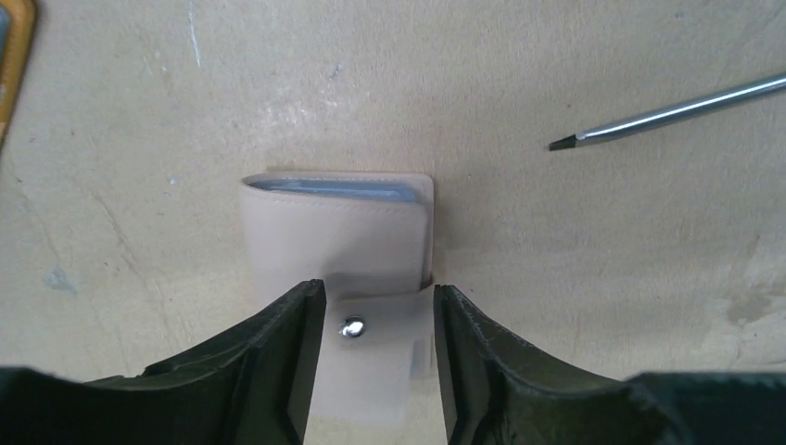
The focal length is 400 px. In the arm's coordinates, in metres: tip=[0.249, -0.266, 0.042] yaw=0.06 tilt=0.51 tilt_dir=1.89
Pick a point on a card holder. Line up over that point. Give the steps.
Card holder: at (350, 240)
Spot straight below the gripper: (379, 285)
Gap right in the image ≈ -0.011 m
Gap up in the image ≈ 0.018 m
Image right, in the arm's axes = (cos(yaw), sin(yaw)) = (cos(0.06), sin(0.06)) = (0.998, 0.060)
Image up, in the arm's axes = (-sin(yaw), cos(yaw)) = (-0.060, 0.998)
Move = gap right * image right + gap up * image up = -0.011 * (0.998, 0.060) + 0.018 * (-0.060, 0.998) = (-0.012, 0.017) m
Goal = tip + move = (0.249, -0.266) + (-0.012, 0.017) = (0.237, -0.249) m
Distance to move = sqrt((-0.012)^2 + 0.017^2) = 0.021 m
Already lined up (within 0.02 m)? 0.021 >= 0.02, so no
